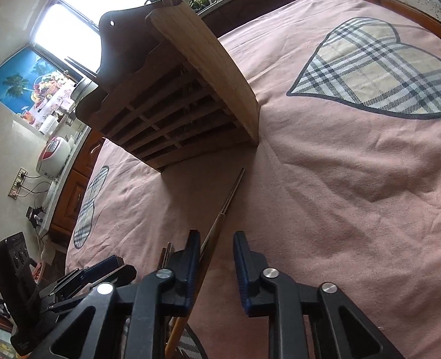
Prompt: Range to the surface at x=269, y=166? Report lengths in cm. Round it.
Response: about 15 centimeters

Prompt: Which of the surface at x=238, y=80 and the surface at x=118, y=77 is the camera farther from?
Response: the surface at x=238, y=80

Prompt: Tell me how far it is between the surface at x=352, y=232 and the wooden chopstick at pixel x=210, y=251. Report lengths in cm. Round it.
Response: about 10 centimeters

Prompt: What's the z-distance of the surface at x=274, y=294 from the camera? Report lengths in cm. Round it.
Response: about 6 centimeters

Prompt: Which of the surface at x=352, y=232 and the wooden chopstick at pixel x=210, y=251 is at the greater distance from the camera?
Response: the wooden chopstick at pixel x=210, y=251

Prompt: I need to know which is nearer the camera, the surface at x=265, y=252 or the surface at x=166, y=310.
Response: the surface at x=166, y=310

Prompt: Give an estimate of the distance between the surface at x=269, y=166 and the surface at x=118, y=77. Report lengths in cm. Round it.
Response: about 15 centimeters

